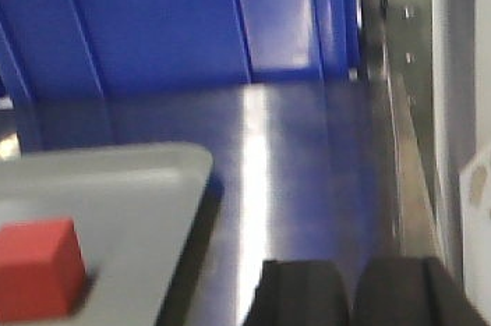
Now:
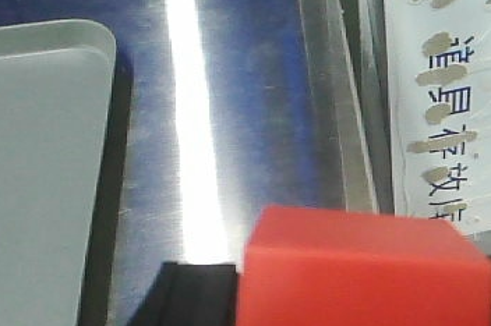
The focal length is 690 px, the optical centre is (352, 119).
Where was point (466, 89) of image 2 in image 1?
out of view
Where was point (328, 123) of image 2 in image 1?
[401, 225]
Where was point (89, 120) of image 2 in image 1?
[177, 216]
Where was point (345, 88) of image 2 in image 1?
[419, 201]
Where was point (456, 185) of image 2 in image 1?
out of view
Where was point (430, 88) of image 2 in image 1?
out of view
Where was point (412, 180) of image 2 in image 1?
out of view
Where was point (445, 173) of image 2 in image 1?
out of view
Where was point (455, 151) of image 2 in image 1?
out of view
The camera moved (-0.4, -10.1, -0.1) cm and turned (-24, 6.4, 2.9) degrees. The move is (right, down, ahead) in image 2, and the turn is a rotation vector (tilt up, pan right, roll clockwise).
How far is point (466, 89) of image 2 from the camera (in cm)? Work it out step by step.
Match in image 1: out of view, so can't triangulate
Depth by eye ≈ 97.9 cm
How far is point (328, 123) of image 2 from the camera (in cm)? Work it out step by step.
Match in image 1: (401, 225)
Lens distortion: small
Without the rotation = (401, 225) rotated by (24, -6.4, -2.9) degrees = (321, -70)
Shift in y = -70 - 123 = -193 px
Pixels from centre = -70 - 119 = -189 px
Depth = (focal length × move down - pixels from centre × move ahead) / shift = (690 × (-10.1) - (-189) × (-0.1)) / (-193) = (-6969 - 18.9) / (-193) = -6987.9 / (-193) = 36.2 cm
